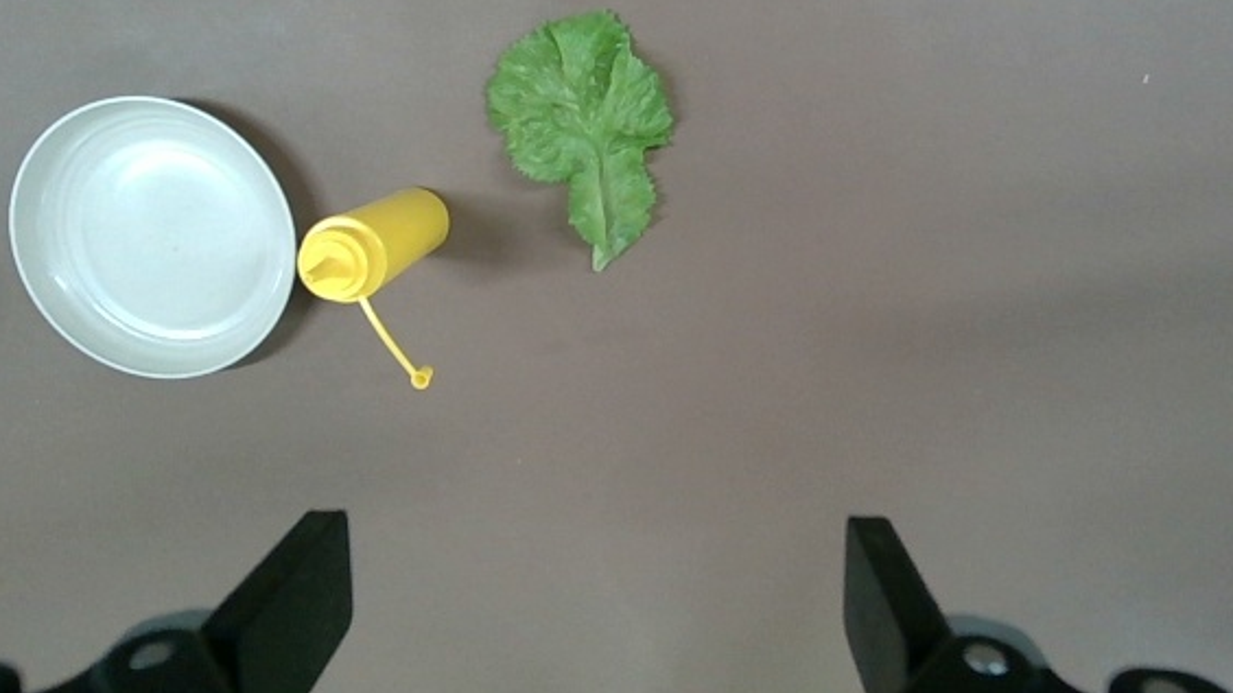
To reach the yellow squeeze bottle, which way would the green lettuce leaf need to slide across the image, right or left?
=> left
Would the green lettuce leaf be narrow enough to fit between fingers spread 5 centimeters apart? Return a boolean.
=> false
On the screen, to get to the green lettuce leaf, which vertical direction does the yellow squeeze bottle need to take?
=> up
